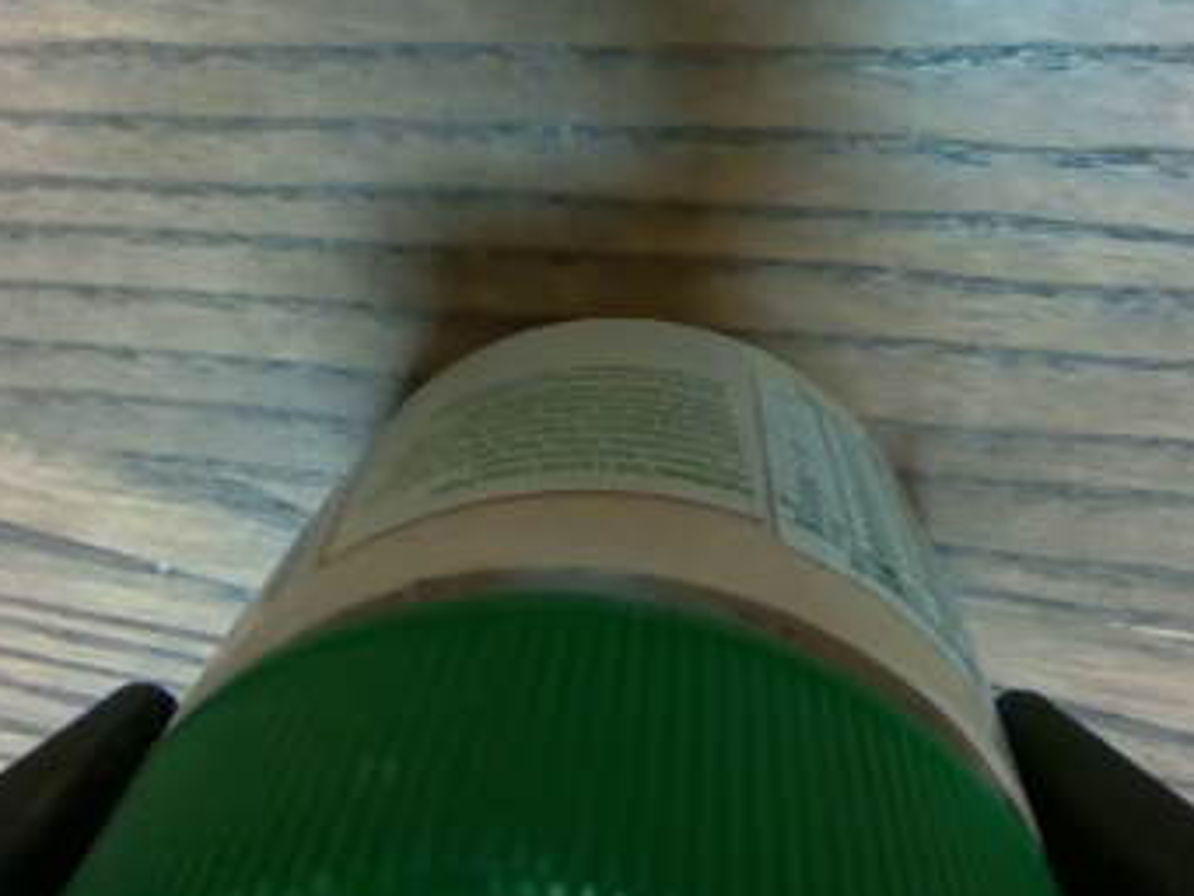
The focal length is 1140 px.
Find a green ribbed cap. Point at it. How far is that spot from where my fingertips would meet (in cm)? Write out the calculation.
Where the fingertips would meet: pixel (586, 748), depth ~ 9.5 cm
Green ribbed cap: pixel (509, 761), depth ~ 5.8 cm
Ahead = object depth - fingertip depth = 5.8 - 9.5 = -3.7 cm
Right of the fingertips ~ -0.4 cm
Down from the fingertips ~ -1.3 cm
Total distance = sqrt(ahead**2 + right**2 + down**2) = sqrt((-3.7)**2 + (-0.4)**2 + (-1.3)**2) = 3.9 cm
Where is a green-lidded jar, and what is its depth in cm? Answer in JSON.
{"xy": [586, 726], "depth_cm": 6.1}
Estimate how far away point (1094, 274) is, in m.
0.120
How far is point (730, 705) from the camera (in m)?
0.064
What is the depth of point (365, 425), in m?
0.135
